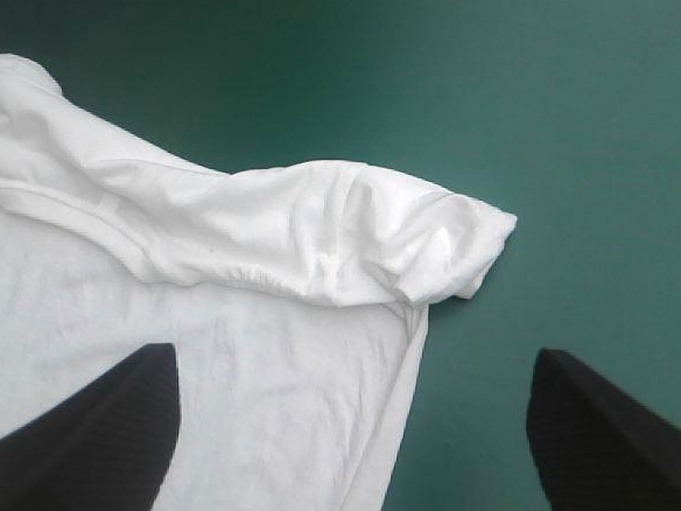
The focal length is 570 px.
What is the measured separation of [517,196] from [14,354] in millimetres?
383

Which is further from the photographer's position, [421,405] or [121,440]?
[421,405]

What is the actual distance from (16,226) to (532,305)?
0.397 meters

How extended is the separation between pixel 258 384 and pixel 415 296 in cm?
12.3

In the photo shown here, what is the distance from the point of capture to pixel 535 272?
40.2 centimetres

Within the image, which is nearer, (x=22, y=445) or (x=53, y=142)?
(x=22, y=445)

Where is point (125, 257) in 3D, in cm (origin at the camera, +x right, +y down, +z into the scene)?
(-16.4, 0.1, 44.3)

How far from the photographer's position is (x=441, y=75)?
457mm

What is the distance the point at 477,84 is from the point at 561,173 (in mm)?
97

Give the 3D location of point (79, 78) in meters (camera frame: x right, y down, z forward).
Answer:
(-0.225, -0.153, 0.500)

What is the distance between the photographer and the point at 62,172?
0.471 m

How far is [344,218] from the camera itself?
410mm

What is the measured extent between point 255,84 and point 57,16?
0.206m

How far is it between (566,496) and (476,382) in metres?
0.287

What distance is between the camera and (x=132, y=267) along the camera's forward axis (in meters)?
0.440

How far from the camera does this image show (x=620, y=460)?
0.285 ft

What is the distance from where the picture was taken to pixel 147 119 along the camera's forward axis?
0.480 m

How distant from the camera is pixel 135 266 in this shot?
440 millimetres

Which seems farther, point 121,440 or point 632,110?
point 632,110

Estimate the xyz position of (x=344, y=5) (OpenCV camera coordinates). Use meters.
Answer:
(0.004, -0.215, 0.490)

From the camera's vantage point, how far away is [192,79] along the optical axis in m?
0.487

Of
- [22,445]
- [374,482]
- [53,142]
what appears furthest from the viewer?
[53,142]

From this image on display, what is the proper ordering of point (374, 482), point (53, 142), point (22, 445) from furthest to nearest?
1. point (53, 142)
2. point (374, 482)
3. point (22, 445)
